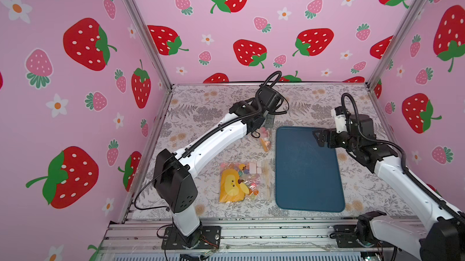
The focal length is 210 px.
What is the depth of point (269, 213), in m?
0.810
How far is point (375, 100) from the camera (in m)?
1.237
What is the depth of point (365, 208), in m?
0.821
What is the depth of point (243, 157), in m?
0.956
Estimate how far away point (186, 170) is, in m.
0.445
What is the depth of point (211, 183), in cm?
88.5
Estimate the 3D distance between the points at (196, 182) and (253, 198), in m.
0.248
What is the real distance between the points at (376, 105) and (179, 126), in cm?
108.5
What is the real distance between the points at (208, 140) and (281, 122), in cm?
62.9
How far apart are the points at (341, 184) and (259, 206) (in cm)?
34.2
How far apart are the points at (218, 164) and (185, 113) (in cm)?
35.4
